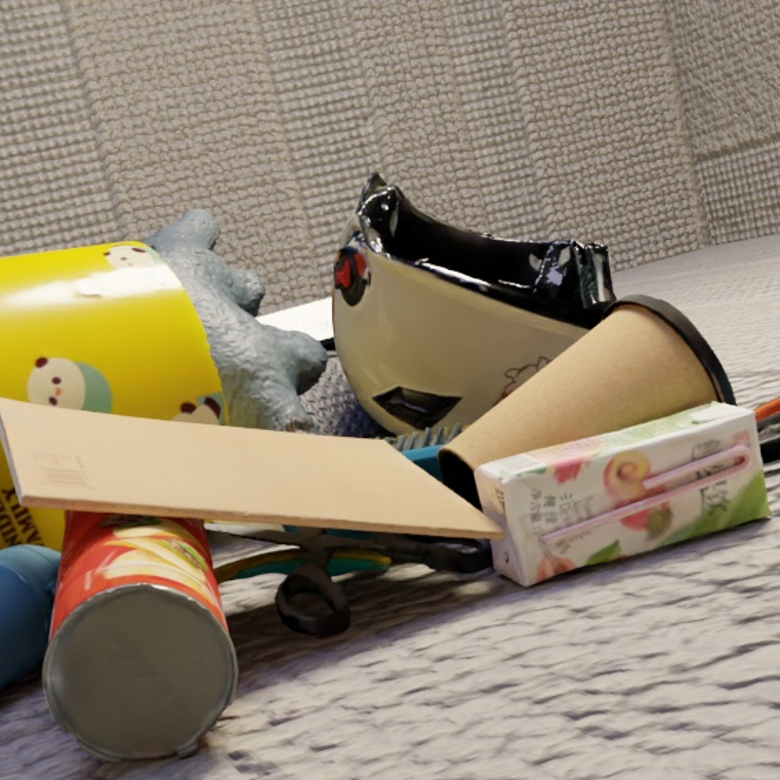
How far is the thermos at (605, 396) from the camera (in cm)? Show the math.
Edge pixels: (438, 464), (713, 349)
Real size across the line of sight ≈ 14.8 cm
Size in pixels = sqrt((713 - 438)^2 + (464 - 349)^2) = 298 px
Focal length ≈ 1260 px
Distance from the camera = focal length * real size / size in pixels = 1260 * 14.8 / 298 = 62.6 cm
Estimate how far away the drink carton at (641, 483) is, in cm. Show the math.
Edge pixels: (492, 542), (764, 469)
Real size across the line of sight ≈ 12.7 cm
Size in pixels = sqrt((764 - 492)^2 + (542 - 469)^2) = 282 px
Distance from the camera = focal length * real size / size in pixels = 1260 * 12.7 / 282 = 56.7 cm
